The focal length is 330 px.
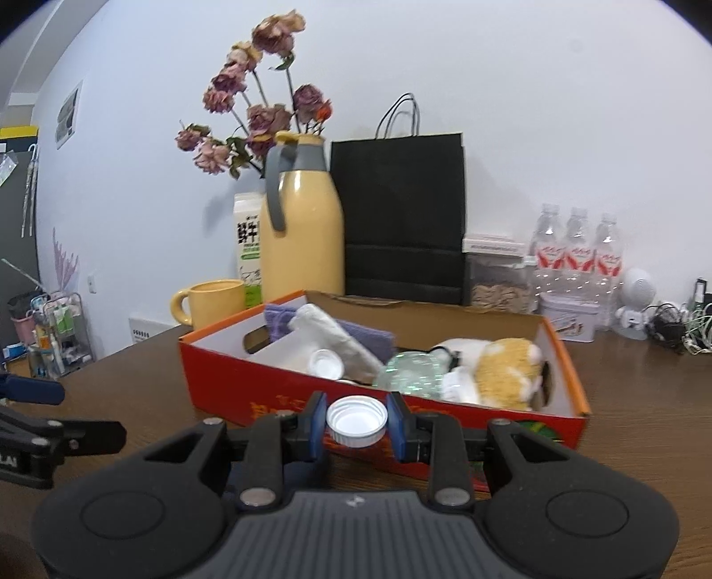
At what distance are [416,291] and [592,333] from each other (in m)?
0.32

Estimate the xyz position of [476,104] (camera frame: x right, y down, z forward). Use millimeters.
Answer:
(236, -428, 519)

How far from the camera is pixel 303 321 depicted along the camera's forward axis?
0.30 metres

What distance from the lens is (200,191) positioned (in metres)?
0.82

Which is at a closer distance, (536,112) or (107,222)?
(536,112)

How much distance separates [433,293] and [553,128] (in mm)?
418

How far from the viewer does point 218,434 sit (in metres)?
0.08

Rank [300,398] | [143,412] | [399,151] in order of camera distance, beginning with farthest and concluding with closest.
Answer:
[399,151] > [143,412] > [300,398]

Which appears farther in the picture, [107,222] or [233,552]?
[107,222]

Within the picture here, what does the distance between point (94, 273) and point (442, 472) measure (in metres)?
1.69

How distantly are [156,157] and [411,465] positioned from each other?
1.14m

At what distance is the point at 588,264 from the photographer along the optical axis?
0.48m

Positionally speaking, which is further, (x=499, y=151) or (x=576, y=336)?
(x=499, y=151)

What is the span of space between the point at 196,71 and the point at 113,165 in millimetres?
561

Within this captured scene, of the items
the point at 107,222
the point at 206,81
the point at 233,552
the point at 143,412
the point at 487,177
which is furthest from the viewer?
the point at 107,222

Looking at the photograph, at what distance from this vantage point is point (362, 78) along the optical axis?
579 mm

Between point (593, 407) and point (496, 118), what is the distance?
542 millimetres

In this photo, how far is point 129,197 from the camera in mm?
946

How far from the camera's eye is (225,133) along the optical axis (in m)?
0.74

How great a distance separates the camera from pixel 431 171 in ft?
1.62

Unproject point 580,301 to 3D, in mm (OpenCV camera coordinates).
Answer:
(377, -34, 464)

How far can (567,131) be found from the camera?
0.47 m

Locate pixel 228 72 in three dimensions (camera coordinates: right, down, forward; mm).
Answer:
(-220, -426, 416)
